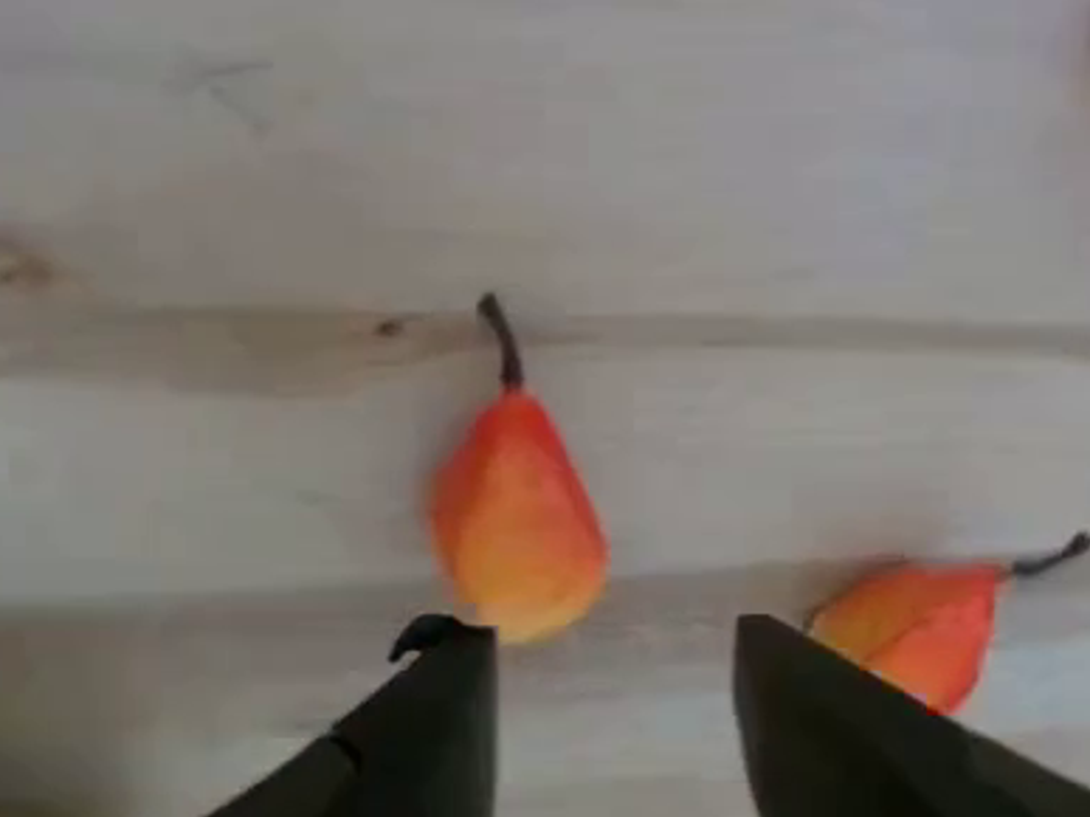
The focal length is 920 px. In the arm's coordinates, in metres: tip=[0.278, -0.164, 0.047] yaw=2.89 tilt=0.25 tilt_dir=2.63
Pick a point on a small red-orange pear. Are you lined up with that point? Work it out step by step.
Small red-orange pear: at (516, 533)
Where the gripper would land: (550, 540)
Offset right in the image ~ -0.005 m
Offset up in the image ~ 0.002 m
Image right, in the arm's axes = (cos(yaw), sin(yaw)) = (cos(2.89), sin(2.89)) = (-0.969, 0.249)
Image up, in the arm's axes = (-sin(yaw), cos(yaw)) = (-0.249, -0.969)
Move = offset right * image right + offset up * image up = -0.005 * (-0.969, 0.249) + 0.002 * (-0.249, -0.969) = (0.004, -0.003) m
New position = tip + move = (0.278, -0.164) + (0.004, -0.003) = (0.282, -0.167) m
Distance to move = sqrt(0.004**2 + (-0.003)**2) = 0.005 m
Lined up (within 0.02 m)? 0.005 < 0.02, so yes
